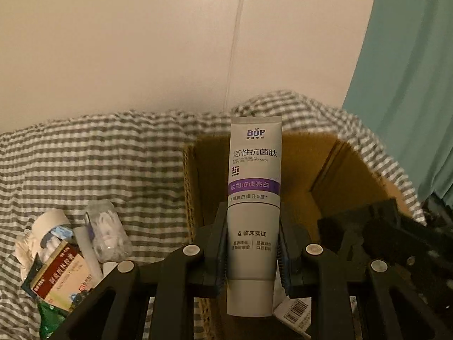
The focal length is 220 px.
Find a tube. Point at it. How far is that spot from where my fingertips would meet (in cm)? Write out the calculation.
Where the fingertips would meet: at (252, 207), depth ≈ 13.1 cm
Tube: at (254, 194), depth ≈ 10.1 cm
Forward = object depth - fingertip depth = 10.1 - 13.1 = -3.0 cm
Right of the fingertips ≈ 0.1 cm
Down from the fingertips ≈ -1.4 cm
Distance = sqrt(forward^2 + right^2 + down^2) = sqrt((-3.0)^2 + 0.1^2 + (-1.4)^2) = 3.3 cm
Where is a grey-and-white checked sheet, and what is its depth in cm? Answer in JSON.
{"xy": [81, 159], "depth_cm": 30.3}
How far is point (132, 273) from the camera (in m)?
0.062
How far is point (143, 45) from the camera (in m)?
0.342
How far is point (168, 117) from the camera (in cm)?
38.8
